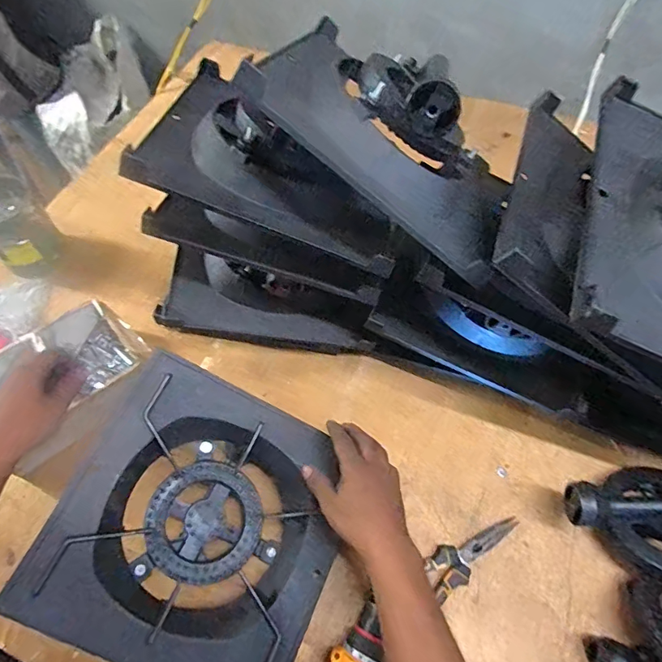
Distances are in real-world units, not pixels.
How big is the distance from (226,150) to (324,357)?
32.2 centimetres

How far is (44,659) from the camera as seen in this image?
0.510 m

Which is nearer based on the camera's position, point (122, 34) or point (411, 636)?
point (411, 636)

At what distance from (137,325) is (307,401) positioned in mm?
298

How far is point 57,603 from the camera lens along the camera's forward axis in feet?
1.430

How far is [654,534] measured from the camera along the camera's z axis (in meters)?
0.550

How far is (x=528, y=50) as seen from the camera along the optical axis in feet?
3.019

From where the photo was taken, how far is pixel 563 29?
2.869ft

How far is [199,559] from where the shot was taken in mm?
527

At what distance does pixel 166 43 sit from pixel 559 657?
56.68 inches

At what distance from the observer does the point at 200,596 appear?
537 mm

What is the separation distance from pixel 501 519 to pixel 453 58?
90.2 centimetres

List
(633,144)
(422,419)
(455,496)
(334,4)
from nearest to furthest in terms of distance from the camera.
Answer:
(633,144)
(455,496)
(422,419)
(334,4)

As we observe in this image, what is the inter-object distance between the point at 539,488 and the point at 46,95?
1.491 metres

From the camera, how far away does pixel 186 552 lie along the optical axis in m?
0.522

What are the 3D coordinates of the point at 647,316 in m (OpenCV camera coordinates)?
(0.267, -0.011, 0.400)

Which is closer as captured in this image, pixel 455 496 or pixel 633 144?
pixel 633 144

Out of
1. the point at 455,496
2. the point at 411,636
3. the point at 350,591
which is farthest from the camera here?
the point at 455,496

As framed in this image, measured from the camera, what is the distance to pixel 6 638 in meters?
0.525

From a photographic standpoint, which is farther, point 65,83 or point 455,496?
point 65,83

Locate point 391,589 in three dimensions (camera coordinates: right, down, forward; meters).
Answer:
(0.055, 0.237, 0.420)

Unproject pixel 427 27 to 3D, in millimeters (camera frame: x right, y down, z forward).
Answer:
(198, -627, 990)

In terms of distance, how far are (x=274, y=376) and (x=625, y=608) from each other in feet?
1.674
